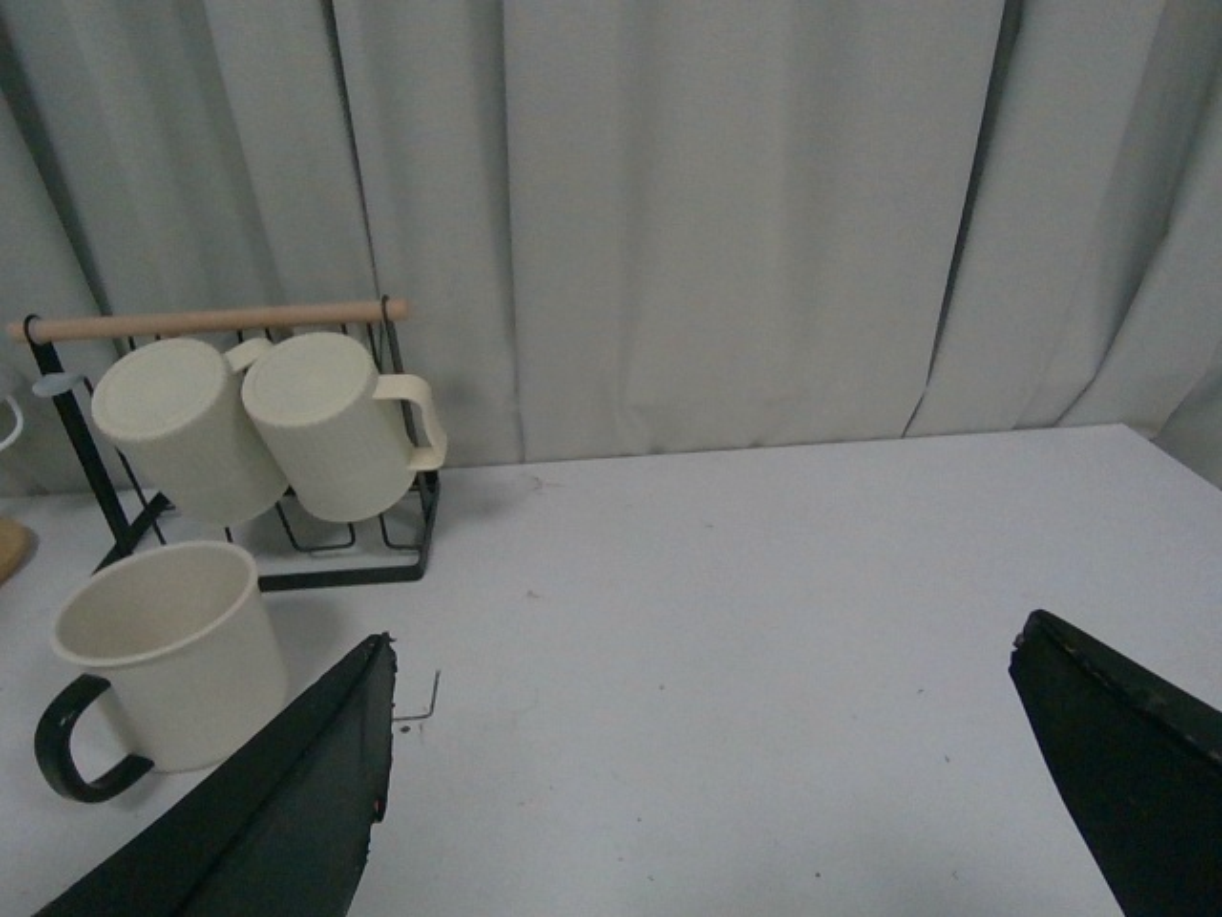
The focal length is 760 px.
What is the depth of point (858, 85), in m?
0.495
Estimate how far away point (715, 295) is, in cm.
57.6
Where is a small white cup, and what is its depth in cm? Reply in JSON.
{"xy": [316, 396], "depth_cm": 43.0}
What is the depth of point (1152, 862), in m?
0.078
